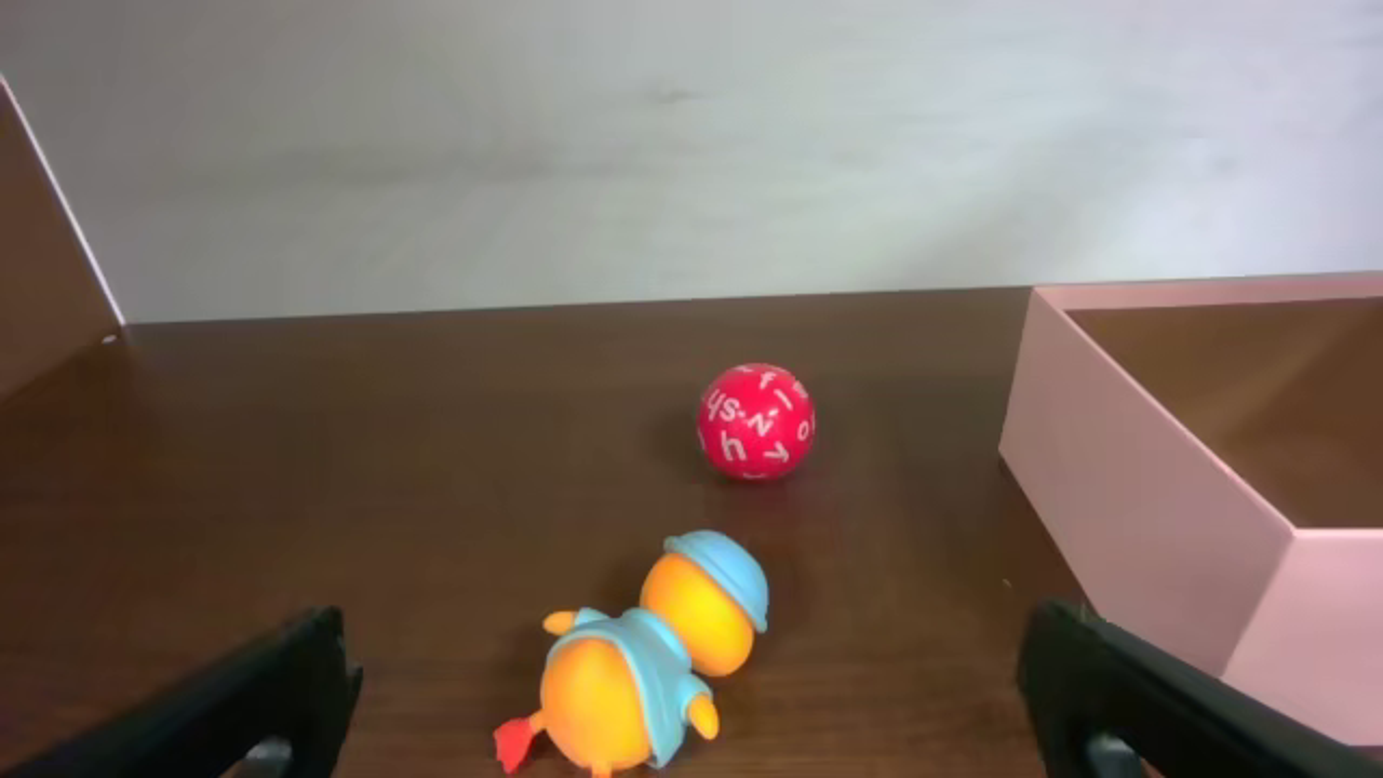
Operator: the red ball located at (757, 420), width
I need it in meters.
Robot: Approx. 0.062 m.
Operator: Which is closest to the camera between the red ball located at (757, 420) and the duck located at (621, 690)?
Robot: The duck.
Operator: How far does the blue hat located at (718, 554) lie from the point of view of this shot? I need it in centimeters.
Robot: Approx. 28.7 cm.
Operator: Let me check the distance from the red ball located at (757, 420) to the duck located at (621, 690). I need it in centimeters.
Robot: Approx. 16.8 cm.
